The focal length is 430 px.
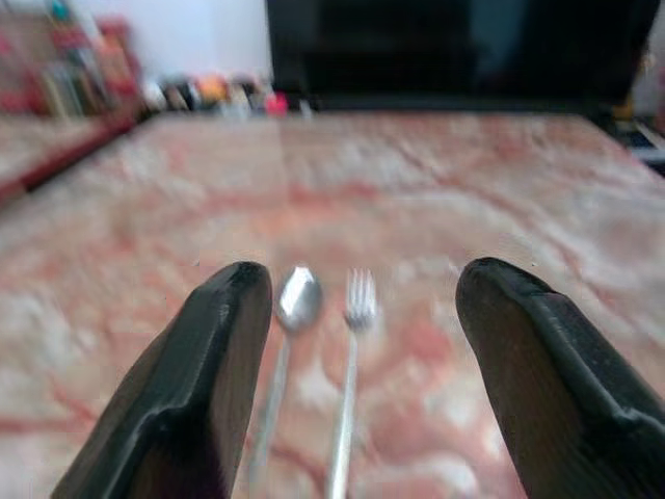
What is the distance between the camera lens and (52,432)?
10.62 inches

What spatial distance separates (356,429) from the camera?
0.271 m

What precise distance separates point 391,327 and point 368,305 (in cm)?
3.3

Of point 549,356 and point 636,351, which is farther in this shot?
point 636,351

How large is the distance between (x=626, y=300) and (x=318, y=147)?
1.768 feet

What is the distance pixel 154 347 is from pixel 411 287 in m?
0.344

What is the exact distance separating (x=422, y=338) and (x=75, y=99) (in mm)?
1420

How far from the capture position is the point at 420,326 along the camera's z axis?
1.150ft

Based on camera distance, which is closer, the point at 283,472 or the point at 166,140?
the point at 283,472

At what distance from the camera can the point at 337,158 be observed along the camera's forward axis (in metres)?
0.700

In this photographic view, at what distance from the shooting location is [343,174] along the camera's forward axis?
0.637 metres

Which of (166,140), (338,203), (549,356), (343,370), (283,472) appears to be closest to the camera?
(549,356)

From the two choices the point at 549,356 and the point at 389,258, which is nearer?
the point at 549,356

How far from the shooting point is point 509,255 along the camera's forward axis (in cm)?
44.6

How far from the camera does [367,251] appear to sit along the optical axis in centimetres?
45.1

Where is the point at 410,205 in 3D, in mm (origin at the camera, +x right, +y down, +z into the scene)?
(95, -59, 546)

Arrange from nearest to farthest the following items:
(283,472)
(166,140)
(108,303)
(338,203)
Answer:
(283,472) < (108,303) < (338,203) < (166,140)

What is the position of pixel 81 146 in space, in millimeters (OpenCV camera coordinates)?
(-540, -222, 885)

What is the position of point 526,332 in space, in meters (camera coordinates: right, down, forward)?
(0.032, 0.014, 0.071)

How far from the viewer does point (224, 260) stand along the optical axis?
17.33 inches

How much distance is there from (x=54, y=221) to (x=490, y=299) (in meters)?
0.581

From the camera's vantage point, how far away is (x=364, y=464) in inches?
9.91

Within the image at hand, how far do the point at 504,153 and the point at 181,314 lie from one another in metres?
0.749
